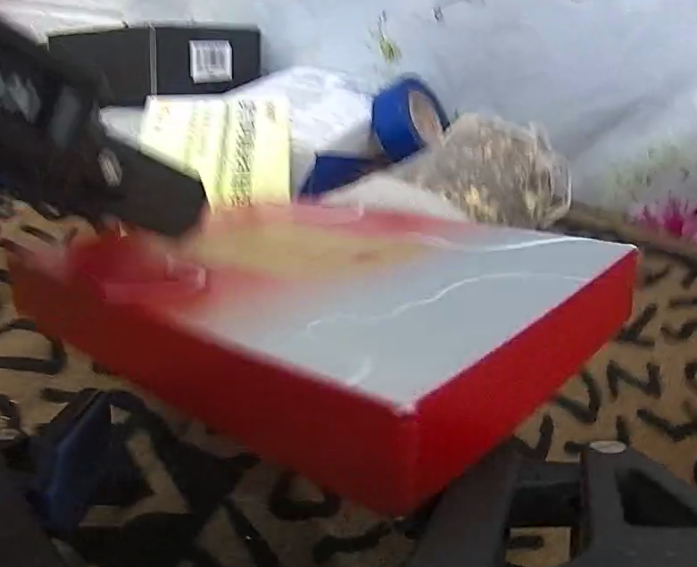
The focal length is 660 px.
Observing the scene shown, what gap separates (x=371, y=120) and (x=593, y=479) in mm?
290

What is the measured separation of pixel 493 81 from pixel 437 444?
0.319 m

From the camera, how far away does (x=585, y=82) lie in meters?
0.336

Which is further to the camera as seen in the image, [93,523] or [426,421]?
[93,523]

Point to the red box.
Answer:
[352, 344]

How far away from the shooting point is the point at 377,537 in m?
0.180

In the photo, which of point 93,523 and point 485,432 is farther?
point 93,523

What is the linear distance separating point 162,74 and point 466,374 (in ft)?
1.028

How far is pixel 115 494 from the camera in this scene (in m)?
0.181

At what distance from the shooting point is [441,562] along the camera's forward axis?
6.7cm

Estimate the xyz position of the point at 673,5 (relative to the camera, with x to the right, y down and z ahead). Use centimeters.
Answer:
(17.3, -13.7, 29.2)

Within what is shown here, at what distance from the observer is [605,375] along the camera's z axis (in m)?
0.243

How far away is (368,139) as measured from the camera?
0.348 metres

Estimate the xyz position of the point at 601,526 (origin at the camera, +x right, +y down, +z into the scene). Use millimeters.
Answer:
(31, 29, 72)

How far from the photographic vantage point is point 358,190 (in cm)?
27.9

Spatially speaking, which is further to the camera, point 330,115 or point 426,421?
point 330,115

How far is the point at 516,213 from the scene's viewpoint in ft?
0.920
